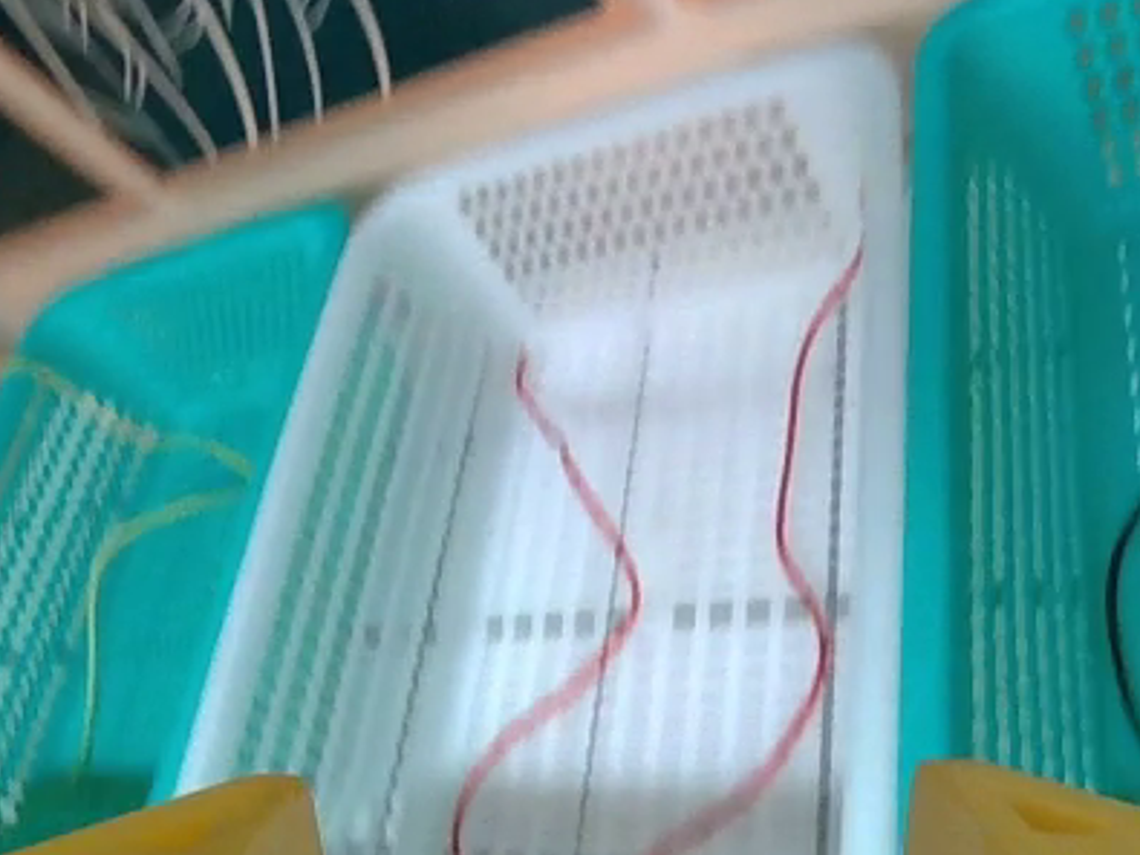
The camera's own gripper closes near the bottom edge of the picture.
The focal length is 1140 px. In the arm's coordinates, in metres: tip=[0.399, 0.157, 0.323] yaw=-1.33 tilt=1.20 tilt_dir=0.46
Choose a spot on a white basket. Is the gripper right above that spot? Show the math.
White basket: at (659, 244)
Spot straight below the gripper: below the picture
Offset right in the picture ≈ -0.107 m
Offset up in the picture ≈ 0.357 m
Picture right, in the arm's axes = (cos(yaw), sin(yaw)) = (cos(-1.33), sin(-1.33)) = (0.238, -0.971)
Picture up, in the arm's axes = (-sin(yaw), cos(yaw)) = (0.971, 0.238)
Move = offset right · picture right + offset up · picture up = -0.107 · (0.238, -0.971) + 0.357 · (0.971, 0.238) = (0.321, 0.189) m
Goal = tip + move = (0.399, 0.157) + (0.321, 0.189) = (0.720, 0.346) m
Length of the move = √(0.321² + 0.189²) = 0.373 m
Lined up (within 0.02 m)? 0.373 ≥ 0.02, so no
